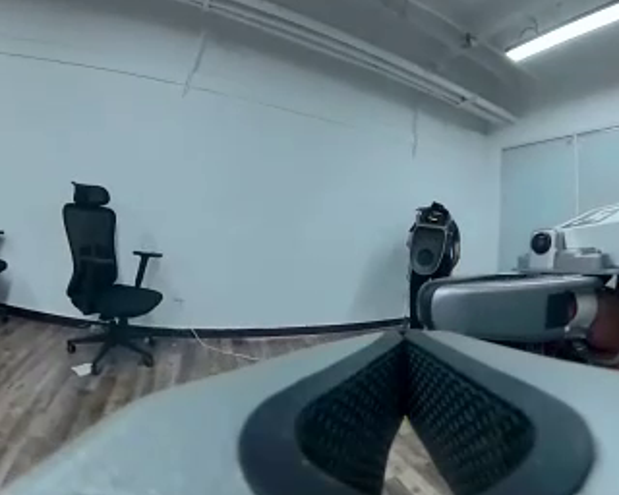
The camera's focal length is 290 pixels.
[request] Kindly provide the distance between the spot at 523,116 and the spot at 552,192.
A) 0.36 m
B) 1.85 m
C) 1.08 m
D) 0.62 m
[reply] C
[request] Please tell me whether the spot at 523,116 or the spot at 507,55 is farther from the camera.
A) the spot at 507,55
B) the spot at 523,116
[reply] B
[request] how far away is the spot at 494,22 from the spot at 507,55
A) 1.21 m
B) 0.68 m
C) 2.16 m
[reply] B
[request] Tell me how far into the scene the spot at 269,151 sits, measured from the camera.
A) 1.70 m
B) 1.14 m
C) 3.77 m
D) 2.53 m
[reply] D
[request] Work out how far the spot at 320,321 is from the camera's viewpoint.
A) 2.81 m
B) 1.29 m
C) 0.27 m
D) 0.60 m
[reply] A
